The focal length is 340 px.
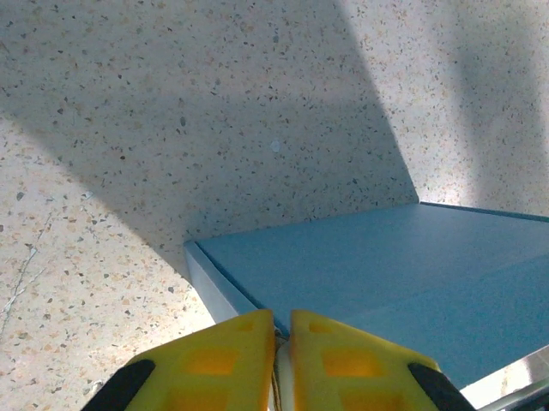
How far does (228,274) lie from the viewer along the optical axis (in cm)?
15.6

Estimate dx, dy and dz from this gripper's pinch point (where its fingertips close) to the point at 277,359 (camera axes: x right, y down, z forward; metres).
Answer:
(0.000, 0.010, 0.002)

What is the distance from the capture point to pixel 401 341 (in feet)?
0.348

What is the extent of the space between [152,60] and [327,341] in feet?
0.611

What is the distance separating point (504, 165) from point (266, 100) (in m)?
0.270

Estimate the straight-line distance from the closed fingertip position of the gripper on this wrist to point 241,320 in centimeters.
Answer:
1.6

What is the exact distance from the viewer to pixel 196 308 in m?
0.218

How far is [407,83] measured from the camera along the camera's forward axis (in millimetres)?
275

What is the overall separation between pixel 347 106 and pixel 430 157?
9.8 centimetres

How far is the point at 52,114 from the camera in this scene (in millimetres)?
176

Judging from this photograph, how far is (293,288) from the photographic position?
0.137 m

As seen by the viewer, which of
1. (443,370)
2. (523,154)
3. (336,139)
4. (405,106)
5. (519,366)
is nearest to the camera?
(443,370)

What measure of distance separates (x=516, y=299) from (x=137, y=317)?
0.644 ft

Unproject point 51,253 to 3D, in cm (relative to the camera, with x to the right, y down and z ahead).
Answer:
(-12.2, 2.6, 18.2)

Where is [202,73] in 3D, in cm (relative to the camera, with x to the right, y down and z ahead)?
(-4.4, -8.2, 20.6)

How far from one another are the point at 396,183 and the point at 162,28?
20.8cm

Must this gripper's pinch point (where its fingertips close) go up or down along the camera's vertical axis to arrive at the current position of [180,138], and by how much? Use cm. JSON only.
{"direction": "up", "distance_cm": 7.5}

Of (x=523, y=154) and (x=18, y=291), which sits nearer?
(x=18, y=291)

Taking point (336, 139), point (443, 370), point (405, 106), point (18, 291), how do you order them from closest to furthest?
1. point (443, 370)
2. point (18, 291)
3. point (336, 139)
4. point (405, 106)

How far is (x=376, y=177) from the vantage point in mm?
271

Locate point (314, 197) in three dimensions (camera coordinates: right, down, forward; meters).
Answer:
(0.030, -0.006, 0.248)

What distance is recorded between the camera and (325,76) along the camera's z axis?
0.242m

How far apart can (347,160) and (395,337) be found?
0.558 ft

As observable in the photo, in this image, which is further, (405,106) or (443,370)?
(405,106)

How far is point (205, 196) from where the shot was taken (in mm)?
214

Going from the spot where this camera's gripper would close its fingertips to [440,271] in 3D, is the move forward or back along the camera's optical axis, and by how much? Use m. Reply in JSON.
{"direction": "forward", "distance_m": 0.054}

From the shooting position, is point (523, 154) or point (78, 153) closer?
point (78, 153)
